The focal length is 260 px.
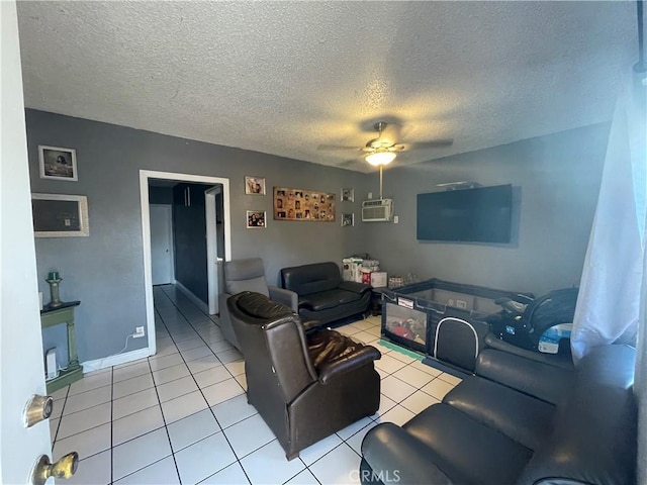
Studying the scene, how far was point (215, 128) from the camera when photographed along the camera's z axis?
280 centimetres

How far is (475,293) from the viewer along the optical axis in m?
3.39

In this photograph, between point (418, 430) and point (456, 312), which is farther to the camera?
point (456, 312)

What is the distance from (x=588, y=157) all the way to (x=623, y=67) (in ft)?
4.22

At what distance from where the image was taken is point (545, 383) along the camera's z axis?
152 cm

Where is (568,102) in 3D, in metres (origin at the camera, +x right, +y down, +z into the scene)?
(2.09, -1.19, 2.18)

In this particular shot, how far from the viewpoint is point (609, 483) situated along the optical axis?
0.61 m

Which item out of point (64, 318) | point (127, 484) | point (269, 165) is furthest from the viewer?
point (269, 165)

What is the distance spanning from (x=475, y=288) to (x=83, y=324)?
457 centimetres

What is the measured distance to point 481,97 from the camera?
6.98 feet

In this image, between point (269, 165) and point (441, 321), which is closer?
point (441, 321)

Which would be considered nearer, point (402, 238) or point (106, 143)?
point (106, 143)

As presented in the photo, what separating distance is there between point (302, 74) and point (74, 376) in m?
3.38

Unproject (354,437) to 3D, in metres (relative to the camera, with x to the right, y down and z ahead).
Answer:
(0.22, 1.37, 1.79)

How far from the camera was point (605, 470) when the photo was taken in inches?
25.1

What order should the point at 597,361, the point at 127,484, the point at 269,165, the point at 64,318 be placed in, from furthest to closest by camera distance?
the point at 269,165 → the point at 64,318 → the point at 127,484 → the point at 597,361

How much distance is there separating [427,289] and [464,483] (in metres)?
2.84

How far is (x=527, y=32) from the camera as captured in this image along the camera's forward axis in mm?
1404

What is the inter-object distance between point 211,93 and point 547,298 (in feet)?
10.3

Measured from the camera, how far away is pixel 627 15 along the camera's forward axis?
4.21 feet

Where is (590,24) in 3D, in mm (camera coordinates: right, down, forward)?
(1408, -1147, 1346)

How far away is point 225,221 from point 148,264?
1.03 meters

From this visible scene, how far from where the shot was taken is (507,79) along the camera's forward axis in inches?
73.0
